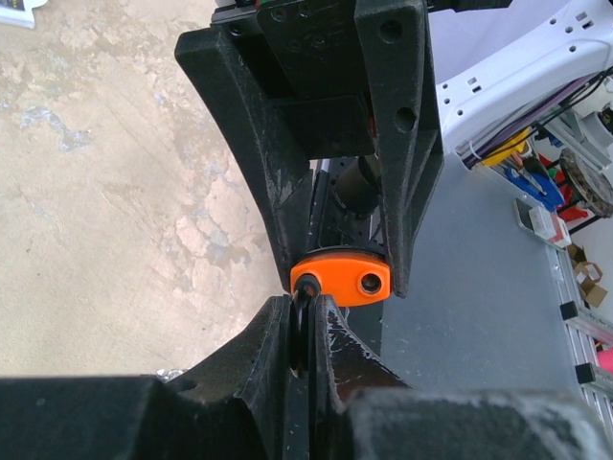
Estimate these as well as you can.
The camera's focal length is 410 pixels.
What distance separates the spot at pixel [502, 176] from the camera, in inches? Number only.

33.4

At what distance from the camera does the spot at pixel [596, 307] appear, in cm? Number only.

243.7

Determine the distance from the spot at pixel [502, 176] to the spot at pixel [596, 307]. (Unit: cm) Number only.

218.4

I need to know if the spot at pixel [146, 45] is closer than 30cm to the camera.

No.

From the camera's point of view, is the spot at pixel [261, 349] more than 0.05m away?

Yes.

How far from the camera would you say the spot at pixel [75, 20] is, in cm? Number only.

46.0

